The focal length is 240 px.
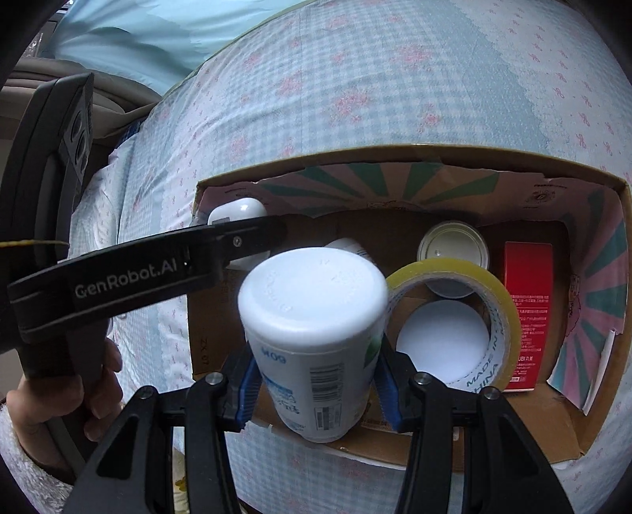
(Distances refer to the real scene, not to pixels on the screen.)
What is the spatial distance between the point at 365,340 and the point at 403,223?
14.7cm

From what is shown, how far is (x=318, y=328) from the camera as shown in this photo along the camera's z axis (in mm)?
67

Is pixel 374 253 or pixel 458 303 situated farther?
pixel 374 253

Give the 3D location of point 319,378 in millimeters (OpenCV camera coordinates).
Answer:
(1, 36, 75)

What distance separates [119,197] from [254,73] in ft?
2.070

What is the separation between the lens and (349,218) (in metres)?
0.215

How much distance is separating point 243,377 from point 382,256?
0.155 m

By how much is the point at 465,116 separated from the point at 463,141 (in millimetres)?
31

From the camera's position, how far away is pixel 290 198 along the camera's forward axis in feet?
0.623

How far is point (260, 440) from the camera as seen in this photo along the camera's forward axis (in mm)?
266

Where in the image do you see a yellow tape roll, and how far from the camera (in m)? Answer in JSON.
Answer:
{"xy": [466, 301], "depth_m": 0.146}

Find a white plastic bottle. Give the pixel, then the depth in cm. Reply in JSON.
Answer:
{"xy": [314, 316], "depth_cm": 7.0}

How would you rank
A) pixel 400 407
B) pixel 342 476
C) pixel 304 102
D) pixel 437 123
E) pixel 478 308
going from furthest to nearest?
pixel 304 102 > pixel 342 476 > pixel 437 123 > pixel 478 308 > pixel 400 407

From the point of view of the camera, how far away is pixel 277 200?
0.195 metres

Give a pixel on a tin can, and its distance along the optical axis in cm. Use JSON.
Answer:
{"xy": [452, 247], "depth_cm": 14.5}

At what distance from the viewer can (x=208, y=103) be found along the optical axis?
36.4 centimetres

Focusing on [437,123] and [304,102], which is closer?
[437,123]

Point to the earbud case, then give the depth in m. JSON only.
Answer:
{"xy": [237, 210], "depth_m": 0.129}

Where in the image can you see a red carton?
(527,305)

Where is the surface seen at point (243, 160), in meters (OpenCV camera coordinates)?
(-0.098, -0.149, 0.295)

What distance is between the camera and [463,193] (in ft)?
0.403

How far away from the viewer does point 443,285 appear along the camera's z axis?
145mm
